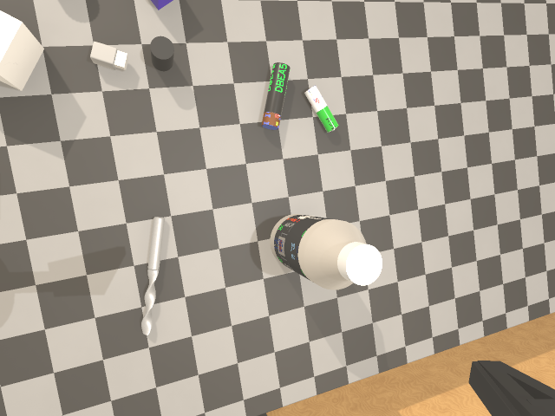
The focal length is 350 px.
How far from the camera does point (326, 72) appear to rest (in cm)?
39.4

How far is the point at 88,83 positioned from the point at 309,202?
24.4cm

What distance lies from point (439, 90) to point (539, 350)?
1.771 feet

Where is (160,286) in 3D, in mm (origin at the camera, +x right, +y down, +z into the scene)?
(-115, 77, 348)

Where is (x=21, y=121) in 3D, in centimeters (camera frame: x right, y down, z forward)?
(-22.3, -7.5, 30.8)

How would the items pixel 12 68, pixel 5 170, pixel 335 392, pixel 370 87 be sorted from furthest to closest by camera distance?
pixel 335 392 → pixel 370 87 → pixel 5 170 → pixel 12 68

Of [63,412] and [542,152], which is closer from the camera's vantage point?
[63,412]

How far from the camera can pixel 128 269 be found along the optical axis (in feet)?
1.11

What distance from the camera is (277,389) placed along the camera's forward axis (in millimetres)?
390

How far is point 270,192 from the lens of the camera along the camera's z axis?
37.9 centimetres

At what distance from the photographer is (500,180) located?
0.48 meters

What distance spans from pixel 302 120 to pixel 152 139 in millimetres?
157

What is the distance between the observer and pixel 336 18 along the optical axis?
15.55 inches

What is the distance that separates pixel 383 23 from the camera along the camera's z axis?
0.41 m

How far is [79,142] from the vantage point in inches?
12.69

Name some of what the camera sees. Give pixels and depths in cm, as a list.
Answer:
- cap (162, 53): 31.1 cm
- battery (276, 96): 35.8 cm
- plug (108, 56): 31.2 cm
- bottle (325, 251): 27.4 cm

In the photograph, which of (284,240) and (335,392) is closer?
(284,240)

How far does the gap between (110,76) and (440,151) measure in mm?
381
